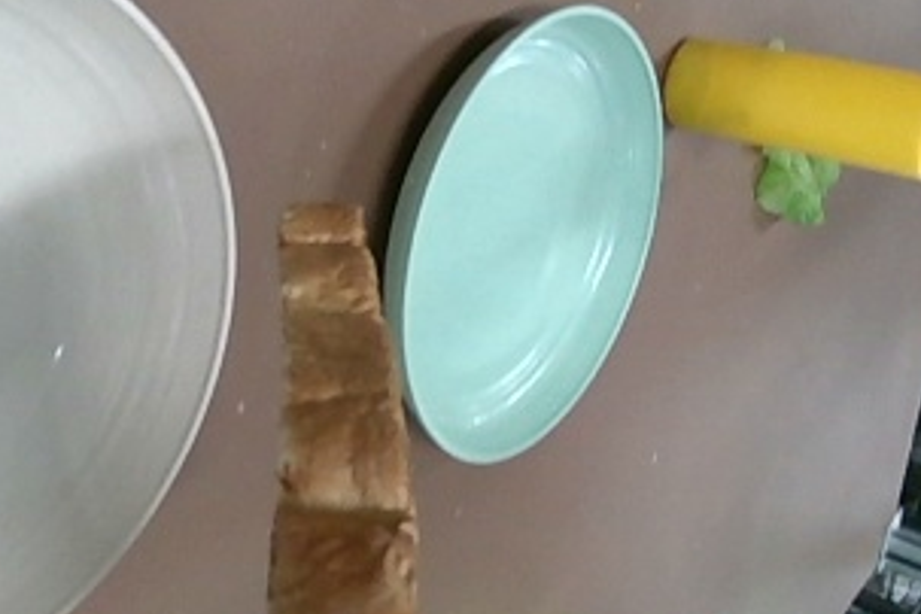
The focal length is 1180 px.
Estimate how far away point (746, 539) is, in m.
0.993
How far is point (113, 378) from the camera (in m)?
0.352
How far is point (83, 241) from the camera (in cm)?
33.4
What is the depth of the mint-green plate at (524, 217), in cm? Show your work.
Real size ≈ 20.1 cm
Opposite edges: (464, 460), (577, 6)
Size in the image = √((577 − 464)² + (460 − 6)²) = 468 px
Depth = focal length × real size / size in the image = 1180 × 20.1 / 468 = 50.7 cm
